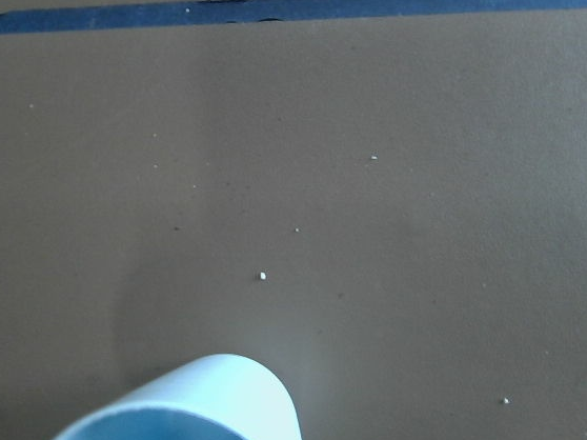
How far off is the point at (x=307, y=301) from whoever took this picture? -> 20.0 cm
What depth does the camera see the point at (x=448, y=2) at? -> 19.5 cm
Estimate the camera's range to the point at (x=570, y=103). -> 19.3 cm
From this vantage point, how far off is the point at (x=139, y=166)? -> 20.4 cm
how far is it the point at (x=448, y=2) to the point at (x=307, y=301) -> 13.3 cm
